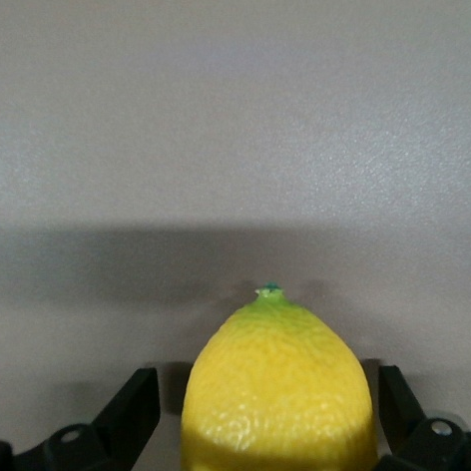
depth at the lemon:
3.8 inches
